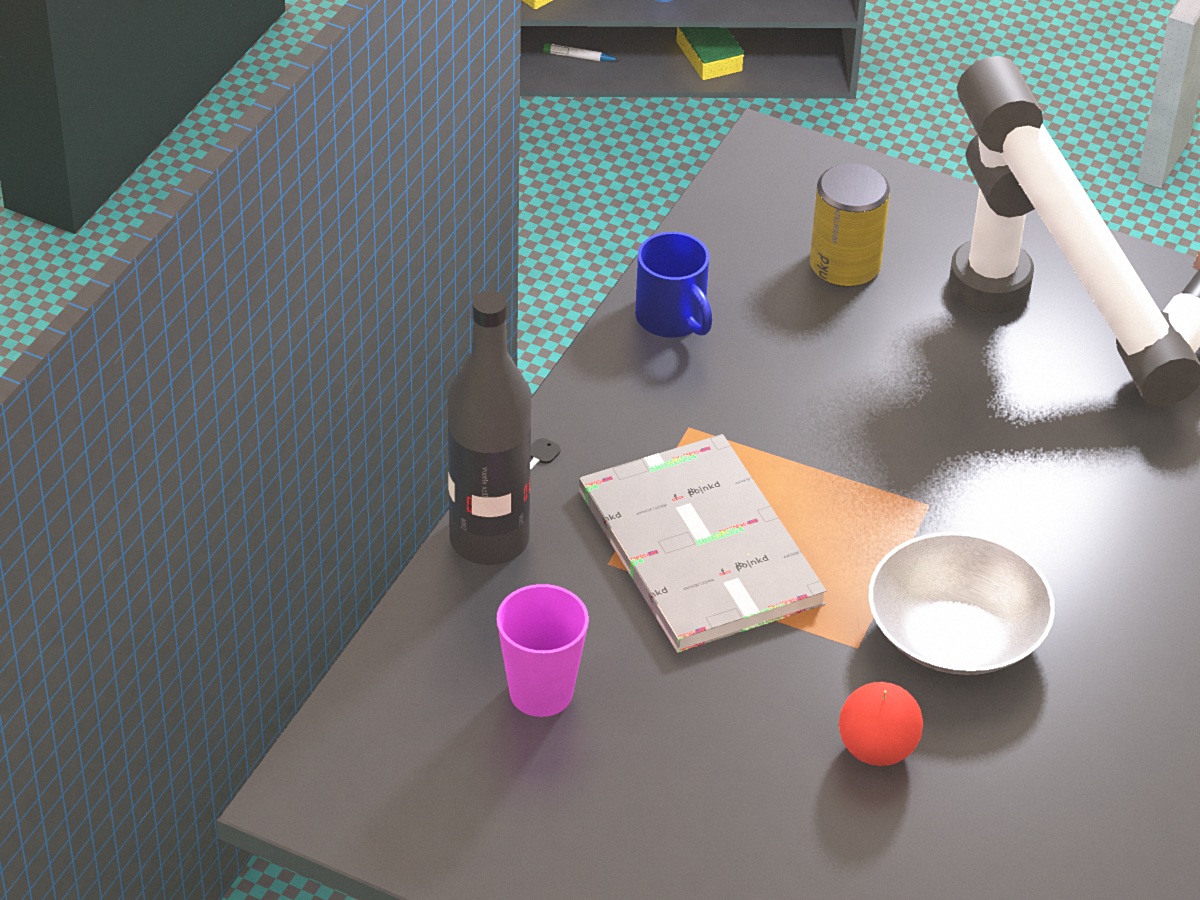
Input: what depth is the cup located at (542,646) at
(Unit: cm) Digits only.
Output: 283
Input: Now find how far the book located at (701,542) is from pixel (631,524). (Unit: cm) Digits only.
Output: 7
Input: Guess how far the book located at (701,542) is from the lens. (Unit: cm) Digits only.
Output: 294
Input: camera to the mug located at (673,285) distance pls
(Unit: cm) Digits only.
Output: 311
